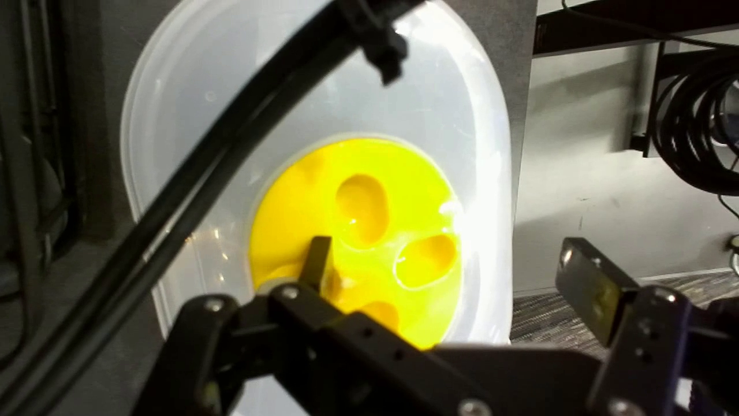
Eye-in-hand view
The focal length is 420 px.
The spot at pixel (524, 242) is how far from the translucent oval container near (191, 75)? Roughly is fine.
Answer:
1358 mm
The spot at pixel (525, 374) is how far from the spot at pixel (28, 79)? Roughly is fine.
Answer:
190 mm
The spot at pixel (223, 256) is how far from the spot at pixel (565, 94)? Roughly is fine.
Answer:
1340 mm
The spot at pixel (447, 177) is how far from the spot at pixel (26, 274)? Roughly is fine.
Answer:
218 mm
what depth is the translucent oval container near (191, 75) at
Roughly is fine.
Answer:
227 mm
